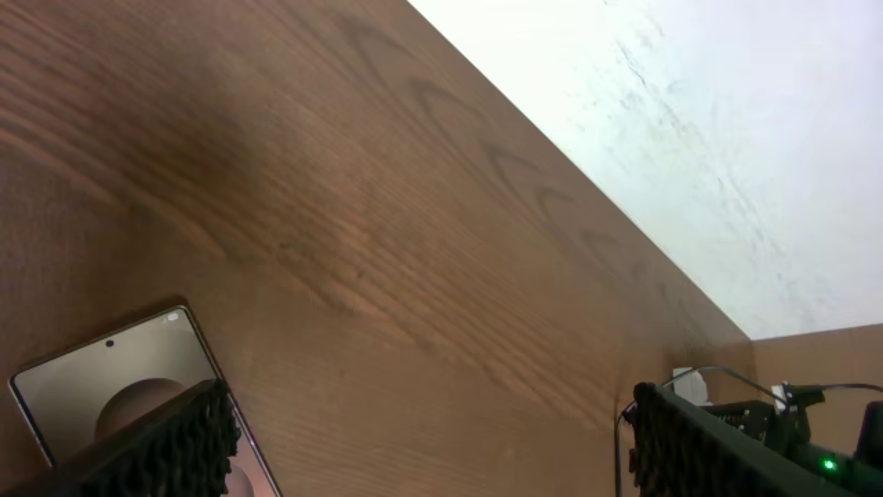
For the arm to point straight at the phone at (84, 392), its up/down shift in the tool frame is 8.4 centimetres down.
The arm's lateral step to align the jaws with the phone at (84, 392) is 17.3 centimetres to the left.
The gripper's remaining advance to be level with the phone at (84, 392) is 9.0 centimetres.
